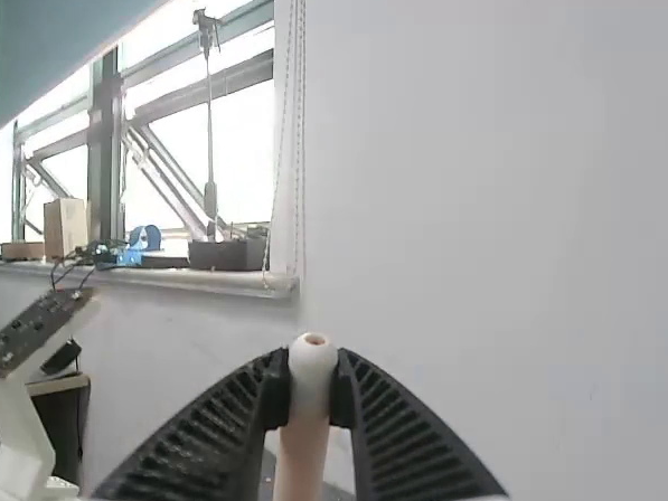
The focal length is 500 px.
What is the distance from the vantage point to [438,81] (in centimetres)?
60.0

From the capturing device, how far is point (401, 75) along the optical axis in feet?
2.082

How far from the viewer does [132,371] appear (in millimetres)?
1097

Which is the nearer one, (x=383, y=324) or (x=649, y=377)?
(x=649, y=377)

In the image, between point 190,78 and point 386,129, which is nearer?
point 386,129

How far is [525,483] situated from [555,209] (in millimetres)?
287

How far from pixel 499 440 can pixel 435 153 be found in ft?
1.080

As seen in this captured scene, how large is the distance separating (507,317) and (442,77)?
0.943 feet

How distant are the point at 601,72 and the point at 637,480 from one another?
15.05 inches

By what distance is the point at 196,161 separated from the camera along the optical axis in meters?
1.087

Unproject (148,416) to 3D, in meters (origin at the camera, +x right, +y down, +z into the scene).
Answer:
(-0.387, 0.347, 1.060)

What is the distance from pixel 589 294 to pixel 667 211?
98mm

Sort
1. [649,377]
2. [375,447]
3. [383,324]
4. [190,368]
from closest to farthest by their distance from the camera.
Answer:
[375,447]
[649,377]
[383,324]
[190,368]

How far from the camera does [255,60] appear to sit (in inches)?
37.13

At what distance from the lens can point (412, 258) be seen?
0.607 meters

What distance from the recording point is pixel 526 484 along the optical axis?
52.3 cm

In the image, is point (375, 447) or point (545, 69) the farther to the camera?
point (545, 69)

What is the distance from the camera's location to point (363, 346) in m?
0.668

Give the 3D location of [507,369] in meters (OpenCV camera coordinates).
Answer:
(0.183, 0.126, 0.530)

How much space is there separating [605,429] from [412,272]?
25.5cm

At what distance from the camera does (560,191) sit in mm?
499

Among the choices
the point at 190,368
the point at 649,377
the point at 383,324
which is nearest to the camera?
the point at 649,377

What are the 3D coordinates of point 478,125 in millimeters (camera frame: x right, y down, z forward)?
(161, -139, 563)
